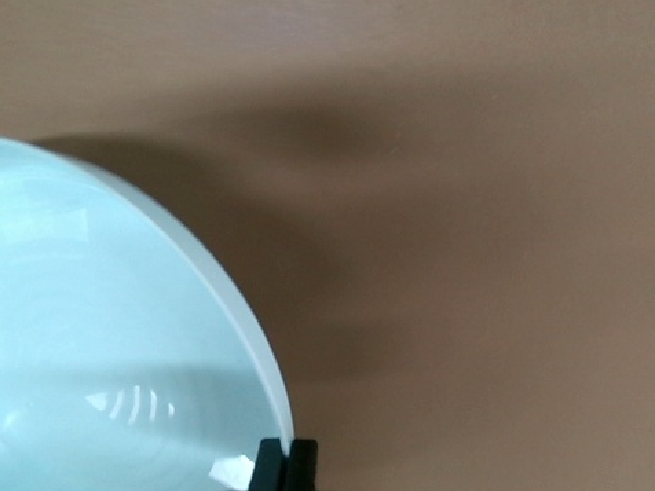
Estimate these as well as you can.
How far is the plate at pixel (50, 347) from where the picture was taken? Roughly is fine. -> The distance from the camera to the plate at pixel (50, 347) is 0.16 m.
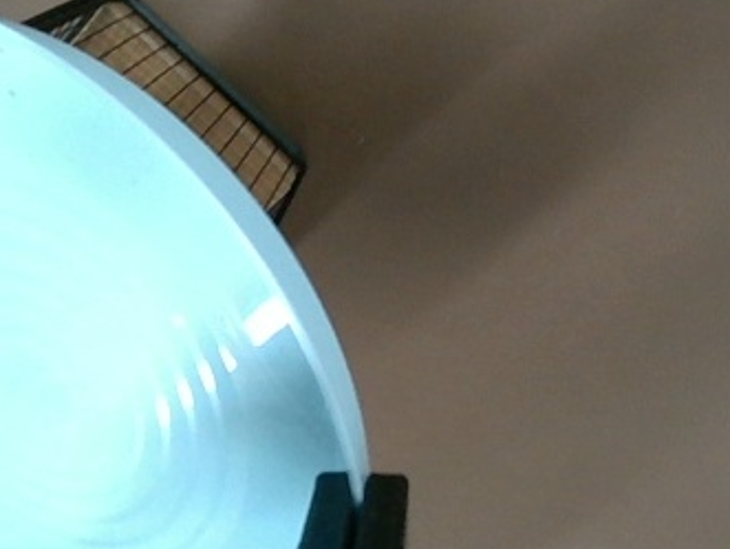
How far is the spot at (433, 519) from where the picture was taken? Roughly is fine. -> The distance from the camera to the spot at (433, 519) is 0.68 m.
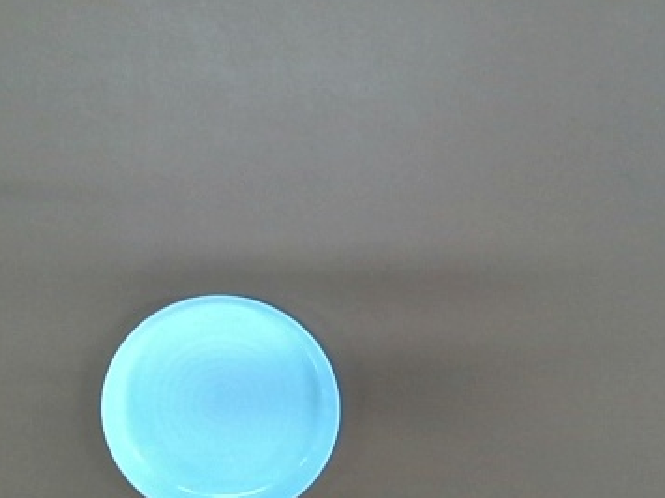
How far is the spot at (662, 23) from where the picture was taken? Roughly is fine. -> The distance from the camera to the spot at (662, 23) is 0.56 m.
